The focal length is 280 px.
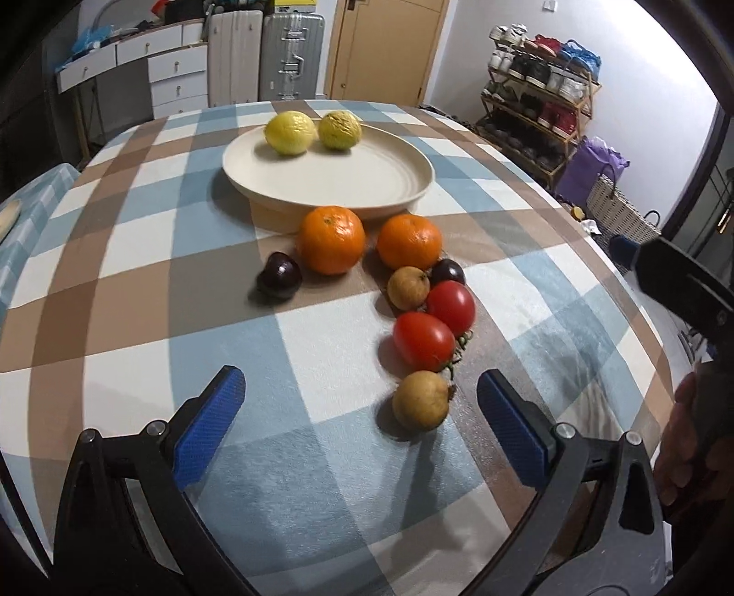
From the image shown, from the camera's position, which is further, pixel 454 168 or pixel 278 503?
pixel 454 168

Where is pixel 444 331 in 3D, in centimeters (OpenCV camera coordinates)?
(4.2, 2.2, 13.4)

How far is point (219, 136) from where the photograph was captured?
303mm

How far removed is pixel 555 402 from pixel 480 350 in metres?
0.07

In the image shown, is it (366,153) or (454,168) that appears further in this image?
(454,168)

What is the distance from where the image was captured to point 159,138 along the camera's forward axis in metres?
0.30

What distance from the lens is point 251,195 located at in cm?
18.5

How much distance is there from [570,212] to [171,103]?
6.383 ft

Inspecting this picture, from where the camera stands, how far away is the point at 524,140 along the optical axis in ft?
4.36

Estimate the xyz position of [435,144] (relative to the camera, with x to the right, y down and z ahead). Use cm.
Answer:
(11.5, -21.7, 38.0)

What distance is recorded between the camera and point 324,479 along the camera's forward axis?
0.10 m

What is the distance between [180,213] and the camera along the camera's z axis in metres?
0.20

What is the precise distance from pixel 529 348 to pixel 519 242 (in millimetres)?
125

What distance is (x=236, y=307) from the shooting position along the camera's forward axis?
0.15 metres

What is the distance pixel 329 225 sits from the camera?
15.5 centimetres

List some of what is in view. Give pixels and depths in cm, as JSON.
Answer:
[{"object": "shoe rack", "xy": [542, 106], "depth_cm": 111.7}, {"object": "cream plate", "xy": [367, 188], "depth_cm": 24.9}]

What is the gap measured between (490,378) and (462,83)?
2572mm
